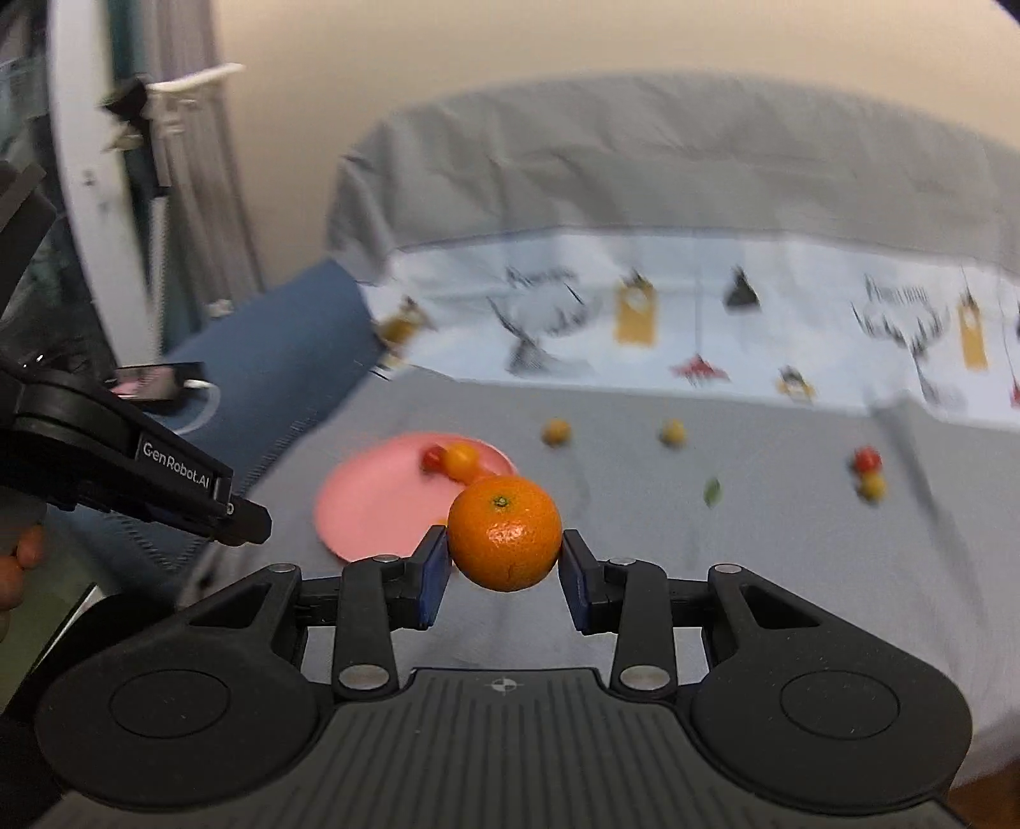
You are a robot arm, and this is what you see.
If the large orange seen at (504, 528) and the yellowish fruit seen at (558, 430) were slid sideways until both sat on one line of sight from the camera, which would be hidden behind the other, the yellowish fruit seen at (558, 430) or the large orange seen at (504, 528)? -> the yellowish fruit
Is it true or false that the yellowish fruit seen at (558, 430) lies on the side of the red tomato seen at (866, 458) opposite the left? -> false
Which of the image's two halves, left or right, should you print if you want the red tomato seen at (866, 458) in the print? -> right
If you set aside whichever of the large orange seen at (504, 528) and the red tomato seen at (866, 458) is farther from the camera, is the red tomato seen at (866, 458) what remains? -> no
